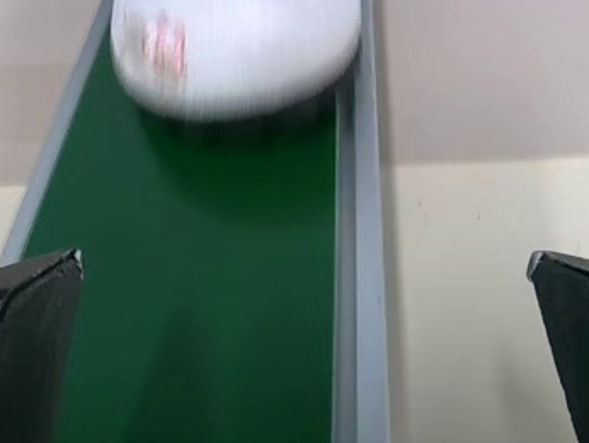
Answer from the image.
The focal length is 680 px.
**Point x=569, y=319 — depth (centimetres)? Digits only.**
9.8

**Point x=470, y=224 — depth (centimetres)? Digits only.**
22.8

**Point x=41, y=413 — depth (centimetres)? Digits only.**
7.9

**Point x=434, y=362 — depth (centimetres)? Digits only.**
19.0

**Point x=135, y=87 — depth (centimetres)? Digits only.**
17.7

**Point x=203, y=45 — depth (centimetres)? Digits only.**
17.5

